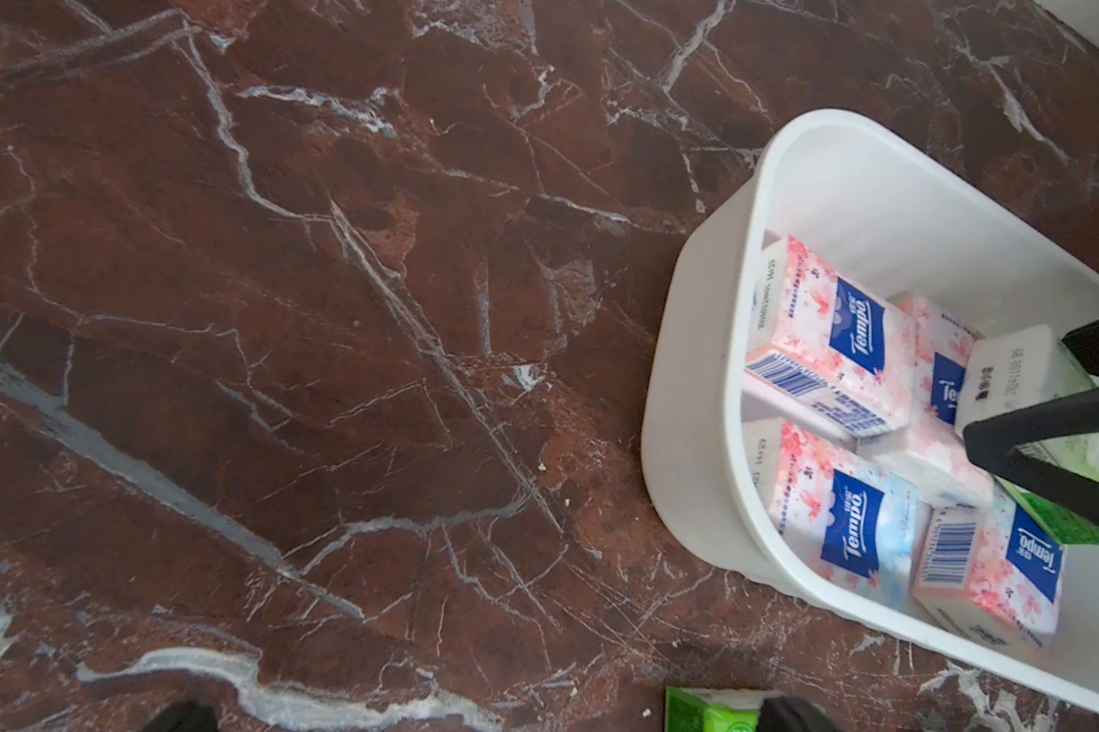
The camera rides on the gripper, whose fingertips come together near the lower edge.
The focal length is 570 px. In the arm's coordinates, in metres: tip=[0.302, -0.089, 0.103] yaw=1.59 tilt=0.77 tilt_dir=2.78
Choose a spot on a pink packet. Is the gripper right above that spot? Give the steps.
Pink packet: pixel (922, 451)
Spot straight below the gripper: (388, 644)
Offset right in the picture ≈ 0.212 m
Offset up in the picture ≈ 0.064 m
Picture right, in the arm's axes = (cos(yaw), sin(yaw)) = (cos(1.59), sin(1.59)) = (-0.019, 1.000)
Picture up, in the arm's axes = (-sin(yaw), cos(yaw)) = (-1.000, -0.019)
Move = offset right · picture right + offset up · picture up = 0.212 · (-0.019, 1.000) + 0.064 · (-1.000, -0.019) = (-0.068, 0.211) m
Target = tip + move = (0.302, -0.089) + (-0.068, 0.211) = (0.234, 0.122) m
Distance to move = √((-0.068)² + 0.211²) = 0.222 m
Lined up (within 0.02 m)? 0.222 ≥ 0.02, so no
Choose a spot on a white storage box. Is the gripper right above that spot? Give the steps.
White storage box: pixel (844, 189)
Spot straight below the gripper: (388, 644)
Offset right in the picture ≈ 0.171 m
Offset up in the picture ≈ 0.161 m
Picture right, in the arm's axes = (cos(yaw), sin(yaw)) = (cos(1.59), sin(1.59)) = (-0.019, 1.000)
Picture up, in the arm's axes = (-sin(yaw), cos(yaw)) = (-1.000, -0.019)
Move = offset right · picture right + offset up · picture up = 0.171 · (-0.019, 1.000) + 0.161 · (-1.000, -0.019) = (-0.164, 0.168) m
Target = tip + move = (0.302, -0.089) + (-0.164, 0.168) = (0.138, 0.079) m
Distance to move = √((-0.164)² + 0.168²) = 0.235 m
Lined up (within 0.02 m)? 0.235 ≥ 0.02, so no
